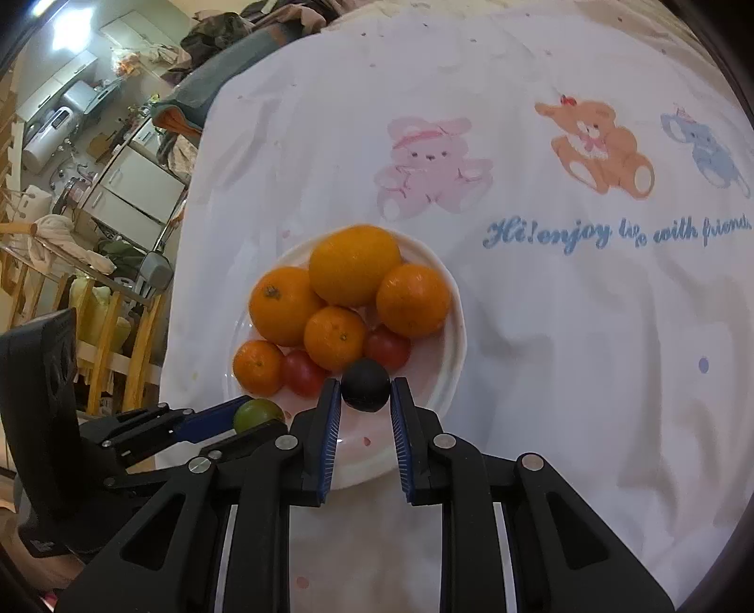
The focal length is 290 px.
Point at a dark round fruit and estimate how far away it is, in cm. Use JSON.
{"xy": [365, 385], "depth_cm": 12.3}
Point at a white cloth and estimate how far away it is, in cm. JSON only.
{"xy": [566, 330], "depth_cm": 14.1}
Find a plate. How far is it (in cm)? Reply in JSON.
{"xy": [455, 359], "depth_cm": 15.6}
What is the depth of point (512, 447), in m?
0.135
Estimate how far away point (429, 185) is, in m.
0.231
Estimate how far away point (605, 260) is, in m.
0.139
